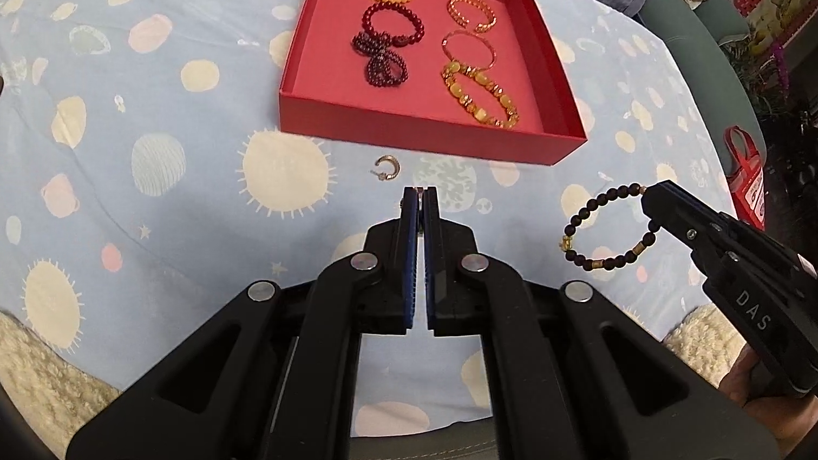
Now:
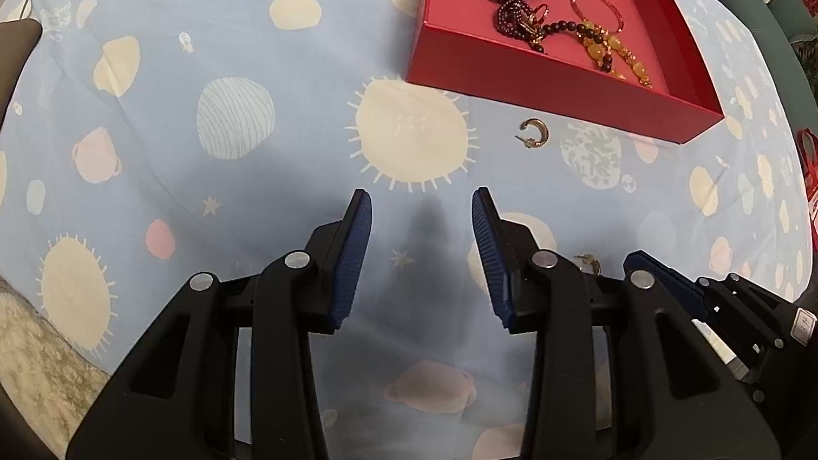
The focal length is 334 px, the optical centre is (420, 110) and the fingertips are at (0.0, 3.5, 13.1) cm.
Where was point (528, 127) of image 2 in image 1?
[382, 163]
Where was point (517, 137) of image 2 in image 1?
[372, 172]
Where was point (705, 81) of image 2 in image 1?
[571, 110]
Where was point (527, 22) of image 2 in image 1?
[393, 70]
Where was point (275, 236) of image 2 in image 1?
[192, 252]
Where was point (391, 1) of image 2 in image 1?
[274, 62]
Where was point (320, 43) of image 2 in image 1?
[218, 102]
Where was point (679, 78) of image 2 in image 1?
[549, 106]
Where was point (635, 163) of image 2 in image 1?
[492, 187]
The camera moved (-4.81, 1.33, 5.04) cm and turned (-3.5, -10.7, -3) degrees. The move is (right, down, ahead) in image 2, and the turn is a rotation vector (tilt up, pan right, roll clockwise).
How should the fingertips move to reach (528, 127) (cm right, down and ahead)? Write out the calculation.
Match in image 1: (382, 163)
Lens distortion: small
With the camera's turn undone = (382, 163) rotated by (3.5, 10.7, 3) degrees = (442, 142)
Parallax in x = 442 - 528 = -86 px
Pixels from centre = 442 - 420 = 22 px
Depth = (focal length * move right - pixels from centre * move ahead) / parallax = (334 * (-4.81) - 22 * 5.04) / (-86) = (-1606.54 - 110.88) / (-86) = -1717.42 / (-86) = 20.0 cm
Right of the camera: about 6.8 cm
Down from the camera: about 1.1 cm
From the fingertips = (right, down, depth) - fingertips = (6.8, 1.1, 20.0) - (0.0, 3.5, 13.1) = (6.8, -2.4, 6.9) cm
Between the fingers? no
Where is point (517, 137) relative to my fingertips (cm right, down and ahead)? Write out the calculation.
Match in image 1: (372, 172)
Lens distortion: small
With the camera's turn undone = (372, 172) rotated by (3.5, 10.7, 3) degrees = (432, 150)
Parallax in x = 432 - 517 = -85 px
Pixels from centre = 432 - 420 = 12 px
Depth = (focal length * move right - pixels from centre * move ahead) / parallax = (334 * (-4.81) - 12 * 5.04) / (-85) = (-1606.54 - 60.48) / (-85) = -1667.02 / (-85) = 19.6 cm
Right of the camera: about 5.9 cm
Down from the camera: about 1.6 cm
From the fingertips = (right, down, depth) - fingertips = (5.9, 1.6, 19.6) - (0.0, 3.5, 13.1) = (5.9, -1.9, 6.5) cm
Between the fingers? no
